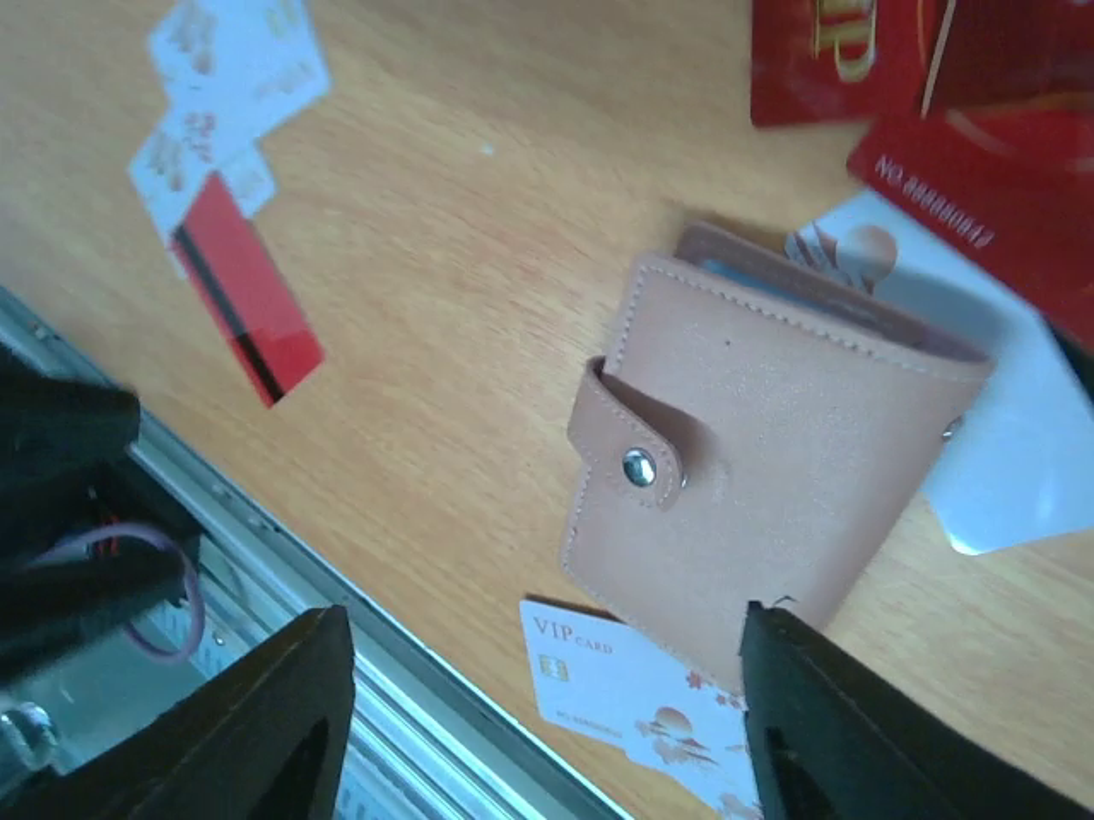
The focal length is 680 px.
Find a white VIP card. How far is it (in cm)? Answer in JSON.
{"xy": [605, 682], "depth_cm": 23.2}
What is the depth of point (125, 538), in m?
0.378
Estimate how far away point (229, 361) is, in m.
0.297
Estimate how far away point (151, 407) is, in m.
0.354
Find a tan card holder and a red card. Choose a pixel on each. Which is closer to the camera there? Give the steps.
Tan card holder: at (764, 414), depth ~ 15.2 cm
Red card: at (217, 248), depth ~ 27.4 cm
Comparison: 15.2 < 27.4
Answer: tan card holder
